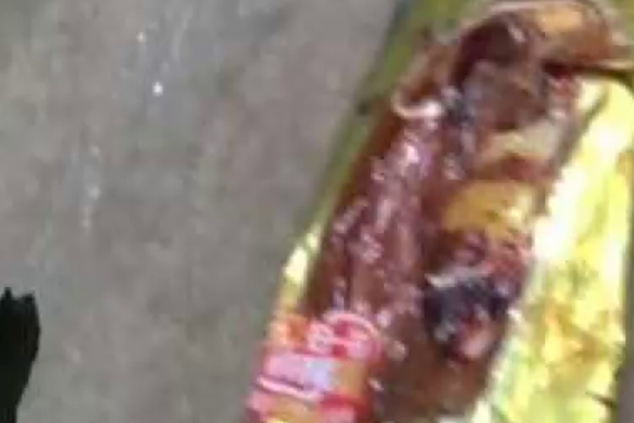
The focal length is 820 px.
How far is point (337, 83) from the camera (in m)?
0.208
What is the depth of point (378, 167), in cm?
18.0
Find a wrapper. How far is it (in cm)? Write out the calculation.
Location: (457, 363)
Endpoints: (283, 275), (626, 345)
Span in pixels = √((626 − 283)² + (345 − 275)²) = 350 px
True span ≈ 7.2 cm
Distance = focal length × true span ÷ span in pixels = 820 × 7.2 ÷ 350 = 16.9 cm
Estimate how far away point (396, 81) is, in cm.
18.7
